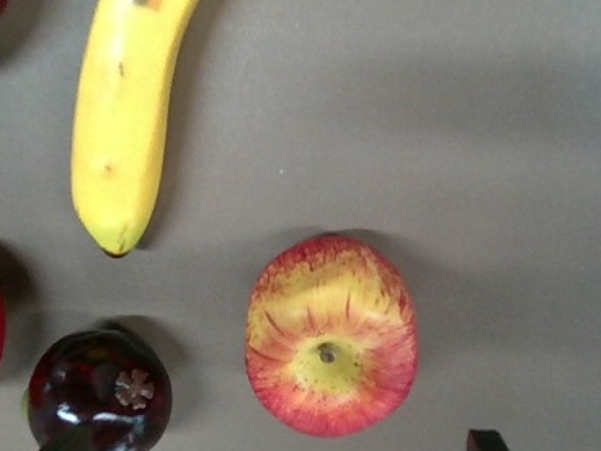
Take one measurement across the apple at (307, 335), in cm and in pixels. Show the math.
Real span ≈ 6.3 cm
Opposite edges: (245, 335), (417, 335)
Span in pixels = 417 - 245 = 172 px
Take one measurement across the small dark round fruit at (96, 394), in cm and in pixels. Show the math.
Real span ≈ 5.9 cm
Opposite edges: (37, 363), (164, 430)
Span in pixels = sqrt((164 - 37)^2 + (430 - 363)^2) = 144 px
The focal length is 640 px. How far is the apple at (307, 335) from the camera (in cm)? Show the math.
Depth = focal length * real span / span in pixels = 640 * 6.3 / 172 = 23.4 cm
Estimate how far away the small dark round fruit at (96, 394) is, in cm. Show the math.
Depth = focal length * real span / span in pixels = 640 * 5.9 / 144 = 26.2 cm
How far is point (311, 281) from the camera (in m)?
0.232
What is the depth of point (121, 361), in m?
0.261
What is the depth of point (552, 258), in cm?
27.8
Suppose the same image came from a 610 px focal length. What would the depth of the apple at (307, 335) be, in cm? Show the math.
Depth = focal length * real span / span in pixels = 610 * 6.3 / 172 = 22.3 cm
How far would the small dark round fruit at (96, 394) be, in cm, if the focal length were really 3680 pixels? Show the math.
Depth = focal length * real span / span in pixels = 3680 * 5.9 / 144 = 150.8 cm
